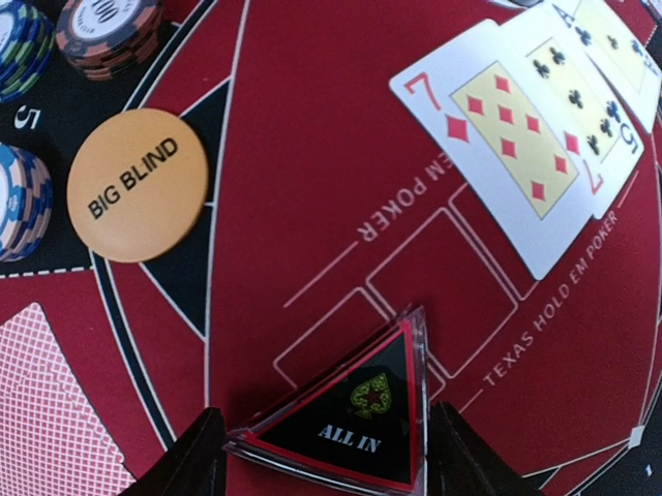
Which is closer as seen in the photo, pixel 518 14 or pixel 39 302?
pixel 39 302

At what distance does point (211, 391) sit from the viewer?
9.9 cm

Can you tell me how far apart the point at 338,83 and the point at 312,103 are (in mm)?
12

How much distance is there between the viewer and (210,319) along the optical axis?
3.96 inches

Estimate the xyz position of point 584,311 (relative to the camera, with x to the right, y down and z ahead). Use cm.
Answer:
(10.5, 2.7, 11.5)

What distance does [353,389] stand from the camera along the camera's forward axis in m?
0.10

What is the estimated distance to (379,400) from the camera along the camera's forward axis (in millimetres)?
96

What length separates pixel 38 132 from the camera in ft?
0.32

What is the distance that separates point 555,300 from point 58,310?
0.18 m

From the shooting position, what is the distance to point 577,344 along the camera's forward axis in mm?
114

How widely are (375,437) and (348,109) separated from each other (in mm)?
101

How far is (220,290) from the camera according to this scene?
0.333 feet

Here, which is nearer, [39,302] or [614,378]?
[39,302]

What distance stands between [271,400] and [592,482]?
0.17m

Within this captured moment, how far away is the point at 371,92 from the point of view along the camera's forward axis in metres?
0.11

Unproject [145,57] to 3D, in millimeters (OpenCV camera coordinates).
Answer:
(-61, -65, 101)

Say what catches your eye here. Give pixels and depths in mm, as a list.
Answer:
- orange BIG BLIND disc (137, 184): 96 mm
